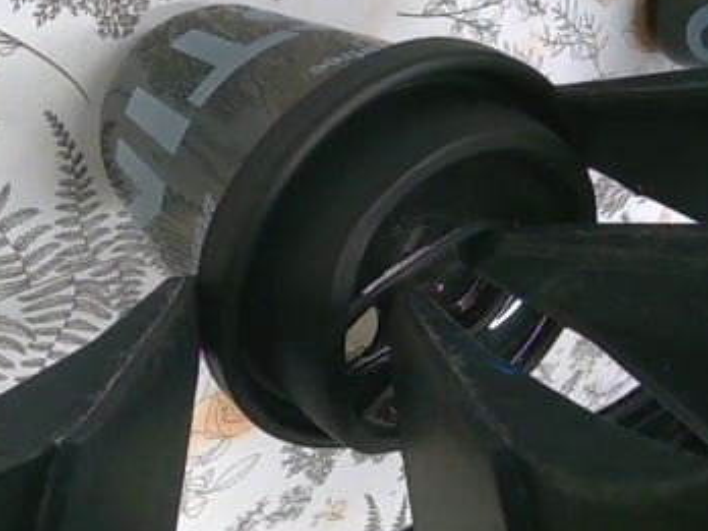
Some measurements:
[request] the depth at point (9, 86)?
[reply] Looks like 19.0 cm.
[request] Which object has the greater depth, point (169, 1) or point (257, 377)?
[reply] It would be point (169, 1).
[request] how much further back is point (147, 47) compared to point (519, 483)
[reply] Depth difference is 13.6 cm.
[request] Estimate how far from the lens point (43, 135) is.
[reply] 20.0 cm, roughly.
[request] does the camera sit more than 7 cm from point (660, 92)
Return a boolean.
[reply] True
[request] need distance point (147, 47) to point (43, 135)
[reply] Somewhere around 3.5 cm.
[request] If you stretched a string from point (9, 86) straight to point (660, 92), how long would it be?
[reply] Around 14.9 cm, point to point.
